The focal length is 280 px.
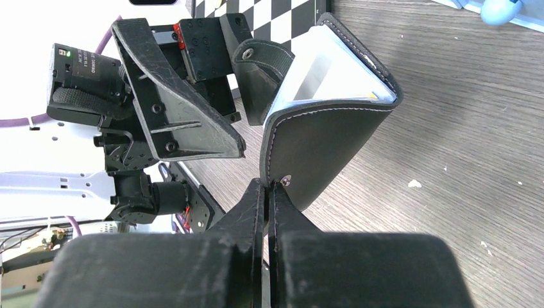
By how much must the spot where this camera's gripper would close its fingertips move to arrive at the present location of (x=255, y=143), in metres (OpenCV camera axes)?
(-0.023, -0.033, 0.247)

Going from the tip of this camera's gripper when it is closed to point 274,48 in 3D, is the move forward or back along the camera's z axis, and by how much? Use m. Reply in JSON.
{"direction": "forward", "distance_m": 0.048}

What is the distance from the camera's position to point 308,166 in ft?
0.476

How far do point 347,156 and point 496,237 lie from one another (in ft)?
0.430

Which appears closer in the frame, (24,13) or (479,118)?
(479,118)

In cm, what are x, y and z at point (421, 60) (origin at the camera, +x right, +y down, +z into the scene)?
(12.5, -8.0, 23.3)

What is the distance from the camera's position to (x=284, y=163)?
0.438ft

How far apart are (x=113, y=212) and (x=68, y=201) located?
0.202 feet

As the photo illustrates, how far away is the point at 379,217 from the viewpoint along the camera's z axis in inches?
10.10

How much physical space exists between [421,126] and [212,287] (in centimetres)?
24.2

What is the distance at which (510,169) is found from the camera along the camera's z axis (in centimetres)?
18.7

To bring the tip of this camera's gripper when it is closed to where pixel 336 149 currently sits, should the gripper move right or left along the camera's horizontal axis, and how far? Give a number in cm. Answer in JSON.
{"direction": "right", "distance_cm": 3.7}

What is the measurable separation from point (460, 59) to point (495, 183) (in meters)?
0.096

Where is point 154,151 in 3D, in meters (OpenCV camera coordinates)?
(-0.087, -0.003, 0.203)

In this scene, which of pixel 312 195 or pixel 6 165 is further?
pixel 6 165

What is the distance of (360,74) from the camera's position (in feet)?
0.484

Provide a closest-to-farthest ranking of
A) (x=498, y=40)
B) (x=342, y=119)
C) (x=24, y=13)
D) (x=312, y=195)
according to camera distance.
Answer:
(x=342, y=119), (x=312, y=195), (x=498, y=40), (x=24, y=13)

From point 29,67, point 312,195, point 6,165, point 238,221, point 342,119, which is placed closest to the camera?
point 238,221

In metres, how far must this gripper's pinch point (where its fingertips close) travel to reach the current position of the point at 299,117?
0.046

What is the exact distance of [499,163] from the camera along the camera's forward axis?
0.630ft

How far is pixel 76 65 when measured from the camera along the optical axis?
235 millimetres

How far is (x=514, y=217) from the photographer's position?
0.607ft

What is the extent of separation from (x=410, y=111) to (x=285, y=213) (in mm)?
191

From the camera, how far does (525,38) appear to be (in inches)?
7.26

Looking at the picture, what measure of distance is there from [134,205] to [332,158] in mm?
383

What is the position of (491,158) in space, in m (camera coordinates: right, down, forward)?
(0.155, 0.002, 0.195)

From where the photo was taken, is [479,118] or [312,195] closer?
[312,195]
